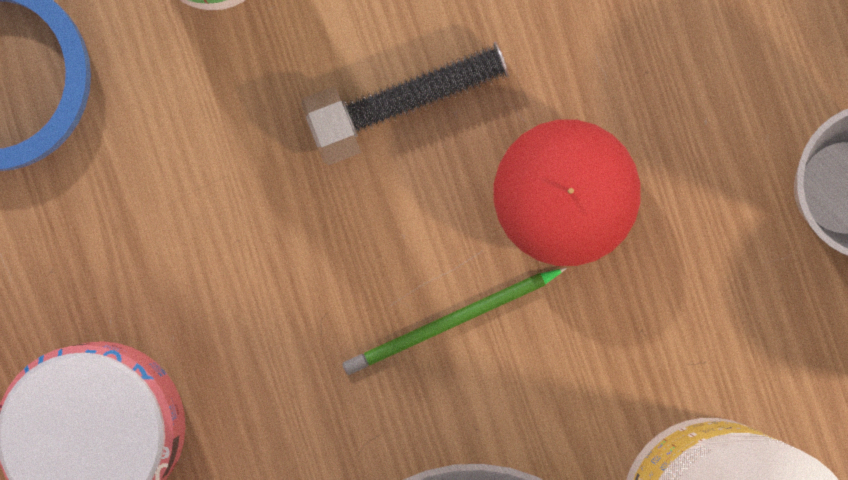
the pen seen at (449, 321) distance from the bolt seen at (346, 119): 0.12m.
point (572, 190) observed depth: 1.55m.
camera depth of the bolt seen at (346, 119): 1.59m.
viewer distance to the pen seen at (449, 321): 1.61m.
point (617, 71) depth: 1.62m.
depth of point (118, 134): 1.62m.
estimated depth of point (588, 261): 1.58m.
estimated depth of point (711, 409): 1.62m.
